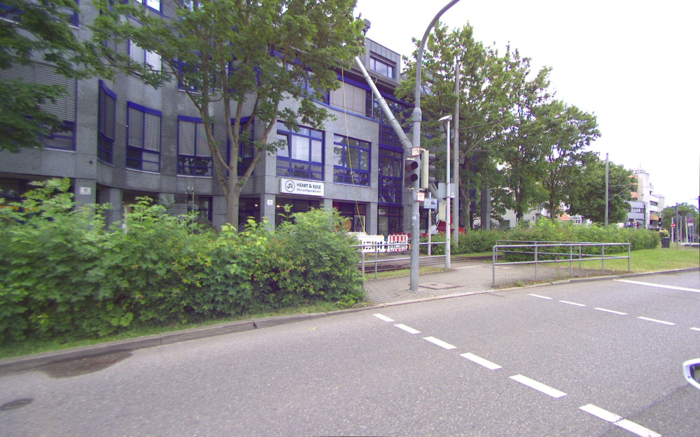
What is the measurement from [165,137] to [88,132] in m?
5.28

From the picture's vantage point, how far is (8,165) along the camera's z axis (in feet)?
38.4

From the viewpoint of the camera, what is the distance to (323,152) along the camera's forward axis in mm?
20481

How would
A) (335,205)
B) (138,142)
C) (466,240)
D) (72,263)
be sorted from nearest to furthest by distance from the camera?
(72,263) → (138,142) → (466,240) → (335,205)

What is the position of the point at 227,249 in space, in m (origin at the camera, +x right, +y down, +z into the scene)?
(-1.90, 0.41, 5.45)

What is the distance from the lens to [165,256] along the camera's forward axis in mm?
5039

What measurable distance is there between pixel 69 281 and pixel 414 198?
20.5ft

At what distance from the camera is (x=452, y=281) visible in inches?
384

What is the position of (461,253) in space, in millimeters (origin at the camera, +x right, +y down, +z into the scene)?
(6153, 1752, 20385)

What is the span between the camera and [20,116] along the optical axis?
383 inches

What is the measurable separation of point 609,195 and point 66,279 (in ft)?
181

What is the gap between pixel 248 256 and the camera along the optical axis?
18.7 feet

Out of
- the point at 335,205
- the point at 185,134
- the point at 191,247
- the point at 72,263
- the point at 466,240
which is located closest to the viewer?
the point at 72,263

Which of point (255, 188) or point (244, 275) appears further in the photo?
point (255, 188)

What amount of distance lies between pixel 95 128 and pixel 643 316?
17779mm

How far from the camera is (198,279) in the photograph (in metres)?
5.13

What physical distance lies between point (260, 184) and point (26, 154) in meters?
8.74

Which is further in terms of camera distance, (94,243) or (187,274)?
(187,274)

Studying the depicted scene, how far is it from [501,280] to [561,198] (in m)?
29.0

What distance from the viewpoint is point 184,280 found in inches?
200

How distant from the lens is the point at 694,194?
22572 mm

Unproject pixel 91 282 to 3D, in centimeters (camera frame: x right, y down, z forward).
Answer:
(-318, 71, 438)

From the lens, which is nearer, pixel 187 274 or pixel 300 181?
pixel 187 274
